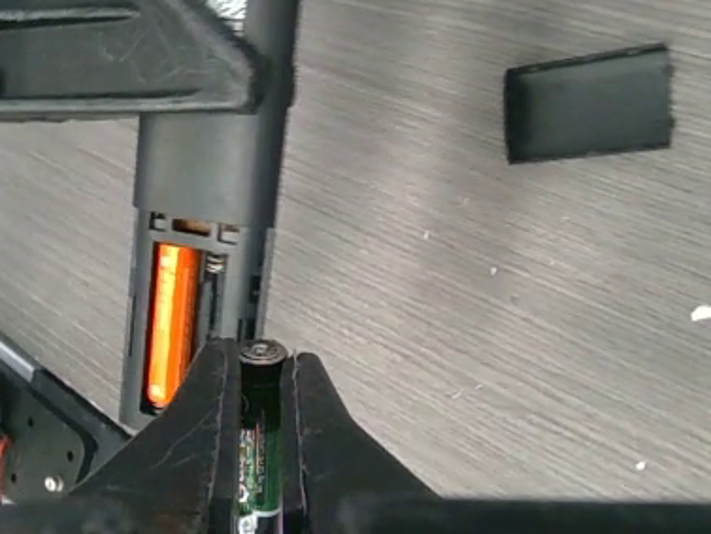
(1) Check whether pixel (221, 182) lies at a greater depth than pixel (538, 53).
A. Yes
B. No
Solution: B
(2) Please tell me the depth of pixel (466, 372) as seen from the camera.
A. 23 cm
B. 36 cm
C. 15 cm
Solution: B
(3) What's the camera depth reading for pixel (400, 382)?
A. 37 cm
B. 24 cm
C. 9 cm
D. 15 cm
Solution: A
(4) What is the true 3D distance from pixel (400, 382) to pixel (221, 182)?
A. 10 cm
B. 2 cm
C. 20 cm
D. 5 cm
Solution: C
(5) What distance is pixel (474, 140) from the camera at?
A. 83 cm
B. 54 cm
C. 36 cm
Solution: C
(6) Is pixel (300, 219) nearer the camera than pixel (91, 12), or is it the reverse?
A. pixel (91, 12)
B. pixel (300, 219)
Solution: A
